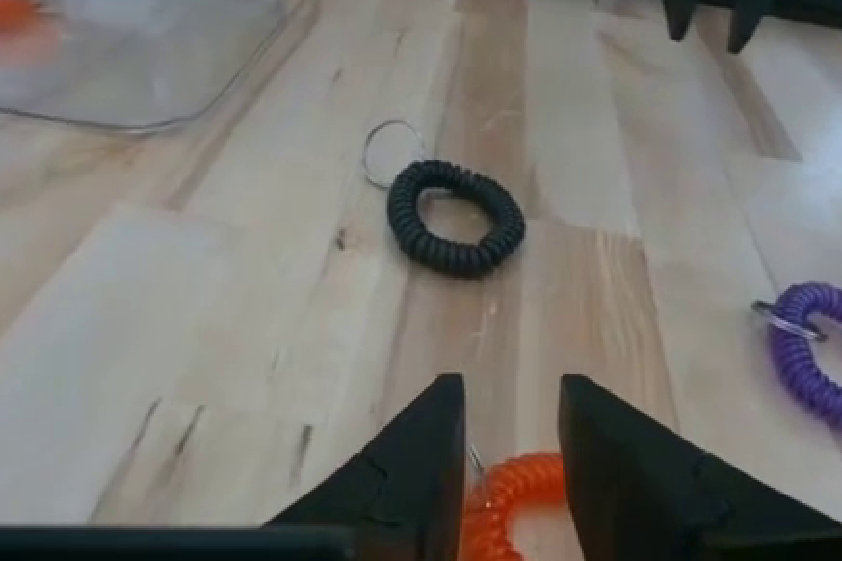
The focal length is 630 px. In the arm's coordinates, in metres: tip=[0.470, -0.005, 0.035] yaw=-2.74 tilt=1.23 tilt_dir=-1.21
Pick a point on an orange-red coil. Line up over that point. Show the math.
Orange-red coil: at (525, 482)
Going straight down, the gripper lands at: (491, 514)
Offset right in the image ≈ 0.008 m
Offset up in the image ≈ 0.009 m
Image right, in the arm's axes = (cos(yaw), sin(yaw)) = (cos(-2.74), sin(-2.74)) = (-0.920, -0.391)
Image up, in the arm's axes = (-sin(yaw), cos(yaw)) = (0.391, -0.920)
Move = offset right × image right + offset up × image up = 0.008 × (-0.920, -0.391) + 0.009 × (0.391, -0.920) = (-0.004, -0.011) m
New position = tip + move = (0.470, -0.005) + (-0.004, -0.011) = (0.466, -0.016) m
Distance to move = √((-0.004)² + (-0.011)²) = 0.012 m
Lined up before moving (within 0.02 m)? 0.012 < 0.02, so yes
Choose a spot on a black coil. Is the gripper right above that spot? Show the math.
Black coil: at (457, 259)
Going straight down, the gripper lands at: (491, 514)
Offset right in the image ≈ -0.008 m
Offset up in the image ≈ 0.083 m
Image right, in the arm's axes = (cos(yaw), sin(yaw)) = (cos(-2.74), sin(-2.74)) = (-0.920, -0.391)
Image up, in the arm's axes = (-sin(yaw), cos(yaw)) = (0.391, -0.920)
Move = offset right × image right + offset up × image up = -0.008 × (-0.920, -0.391) + 0.083 × (0.391, -0.920) = (0.040, -0.073) m
New position = tip + move = (0.470, -0.005) + (0.040, -0.073) = (0.510, -0.078) m
Distance to move = √(0.040² + (-0.073)²) = 0.083 m
Lined up (within 0.02 m)? 0.083 ≥ 0.02, so no
